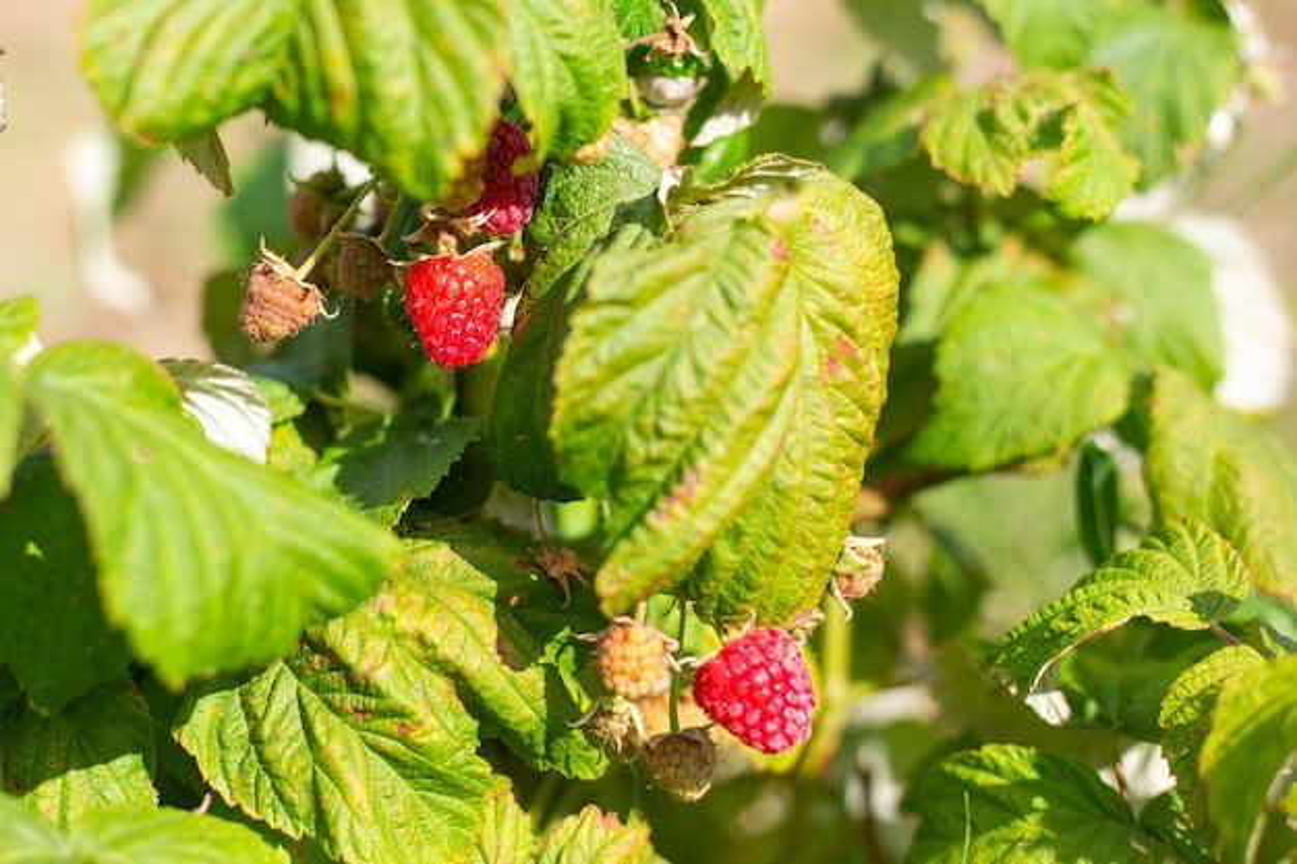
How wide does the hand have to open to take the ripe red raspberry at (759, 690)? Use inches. Close to 0.7 inches.
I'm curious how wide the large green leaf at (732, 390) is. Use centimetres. Roughly 5.1 centimetres.
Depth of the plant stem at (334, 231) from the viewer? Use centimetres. I'd estimate 38.1 centimetres.
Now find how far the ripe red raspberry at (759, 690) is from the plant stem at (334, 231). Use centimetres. It comes to 11.0 centimetres.
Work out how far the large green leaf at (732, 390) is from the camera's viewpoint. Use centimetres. I'd estimate 33.9 centimetres.
